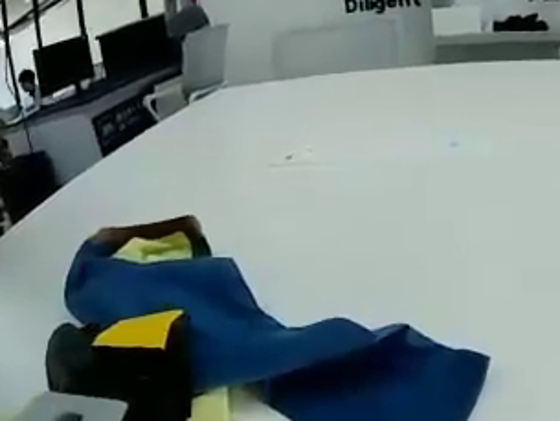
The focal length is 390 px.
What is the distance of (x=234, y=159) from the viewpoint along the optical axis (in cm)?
59.7

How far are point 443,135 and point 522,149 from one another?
0.122 m

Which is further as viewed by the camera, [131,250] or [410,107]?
[410,107]

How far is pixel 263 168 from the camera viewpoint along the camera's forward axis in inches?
21.33

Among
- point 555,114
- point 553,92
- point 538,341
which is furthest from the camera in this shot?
point 553,92

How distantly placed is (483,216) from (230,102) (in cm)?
80.9

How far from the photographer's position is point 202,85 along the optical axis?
2.249 metres

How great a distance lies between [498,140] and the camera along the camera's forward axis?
445mm

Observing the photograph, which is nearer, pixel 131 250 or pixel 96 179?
pixel 131 250

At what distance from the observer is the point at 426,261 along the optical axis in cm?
29.0

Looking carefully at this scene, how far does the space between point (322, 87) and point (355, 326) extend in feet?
2.643

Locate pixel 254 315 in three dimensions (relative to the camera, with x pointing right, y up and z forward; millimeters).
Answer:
(-22, -75, 276)

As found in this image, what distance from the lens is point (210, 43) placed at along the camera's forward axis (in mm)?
2185

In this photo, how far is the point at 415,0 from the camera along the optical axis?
2.205 metres

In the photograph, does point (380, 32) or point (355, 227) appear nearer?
point (355, 227)

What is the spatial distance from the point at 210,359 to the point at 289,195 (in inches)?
9.86

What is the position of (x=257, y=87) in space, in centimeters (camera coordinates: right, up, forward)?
(-7.4, 35.0, 109.4)

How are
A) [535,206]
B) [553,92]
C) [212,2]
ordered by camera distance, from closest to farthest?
1. [535,206]
2. [553,92]
3. [212,2]

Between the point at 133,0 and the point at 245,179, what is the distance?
12.501ft

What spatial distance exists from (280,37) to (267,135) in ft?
2.285

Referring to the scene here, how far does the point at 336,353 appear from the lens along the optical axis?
213mm

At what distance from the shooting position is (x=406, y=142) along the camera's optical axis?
509mm

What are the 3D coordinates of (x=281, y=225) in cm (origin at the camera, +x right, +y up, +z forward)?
(0.2, -1.5, 39.5)
